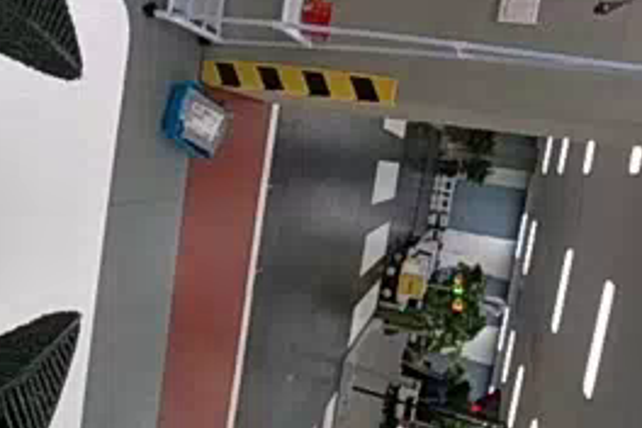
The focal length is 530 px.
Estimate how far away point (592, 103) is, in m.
1.68
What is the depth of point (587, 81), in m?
1.68
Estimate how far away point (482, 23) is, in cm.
178.2
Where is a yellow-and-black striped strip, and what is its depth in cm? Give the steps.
Location: (249, 76)
Edge pixels: (202, 71), (396, 91)
Size in pixels = sqrt((396 - 202)^2 + (91 - 71)^2) = 195 px
Physical size ≈ 79.5 cm
Distance = focal length * physical size / size in pixels = 530 * 79.5 / 195 = 216.1 cm
